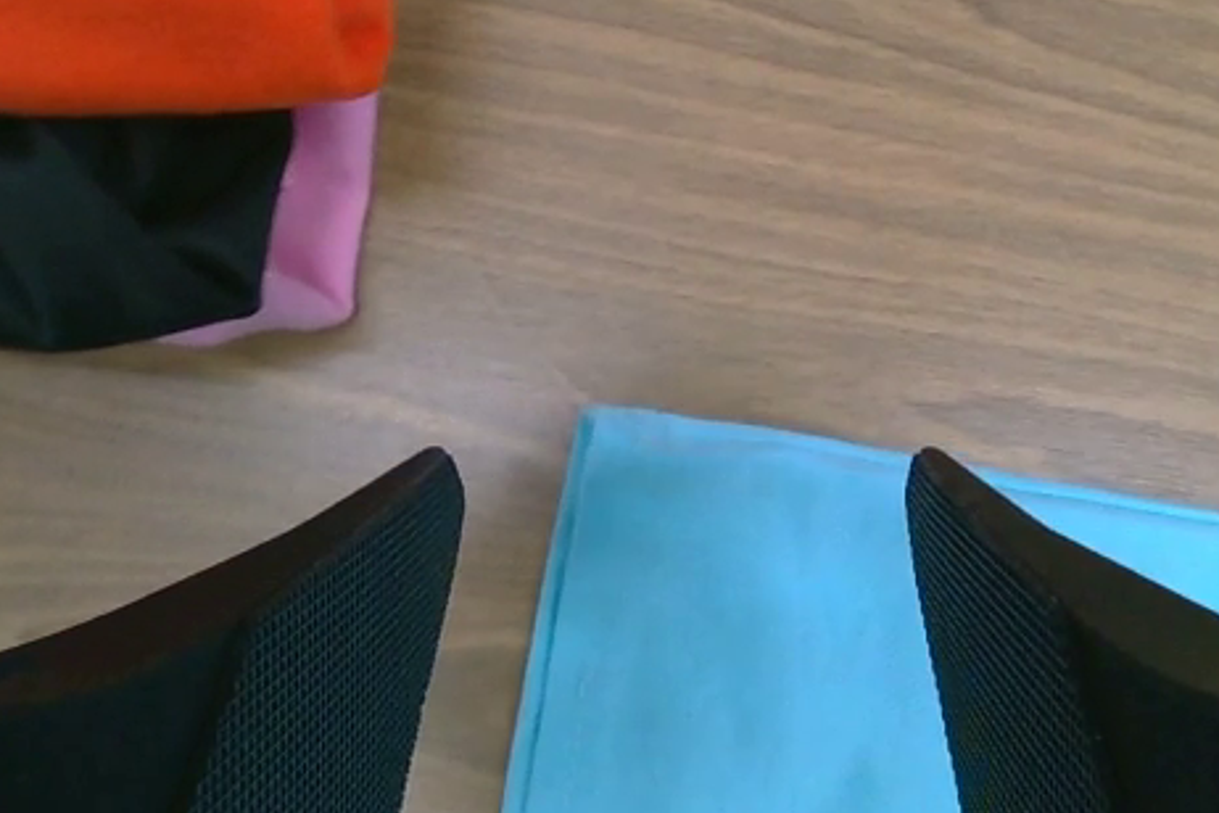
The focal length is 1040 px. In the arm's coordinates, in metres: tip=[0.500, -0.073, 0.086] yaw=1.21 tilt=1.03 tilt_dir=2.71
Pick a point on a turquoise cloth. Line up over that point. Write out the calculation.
Turquoise cloth: at (729, 793)
Going straight down, the gripper lands at: (657, 482)
Gap right in the picture ≈ 0.015 m
Gap up in the picture ≈ -0.062 m
Picture right, in the arm's axes = (cos(yaw), sin(yaw)) = (cos(1.21), sin(1.21)) = (0.353, 0.936)
Picture up, in the arm's axes = (-sin(yaw), cos(yaw)) = (-0.936, 0.353)
Move = gap right × picture right + gap up × picture up = 0.015 × (0.353, 0.936) + (-0.062) × (-0.936, 0.353) = (0.063, -0.008) m
Target = tip + move = (0.500, -0.073) + (0.063, -0.008) = (0.563, -0.081) m
Length of the move = √(0.063² + (-0.008)²) = 0.064 m
Lined up to begin with (within 0.02 m)? 0.064 ≥ 0.02, so no
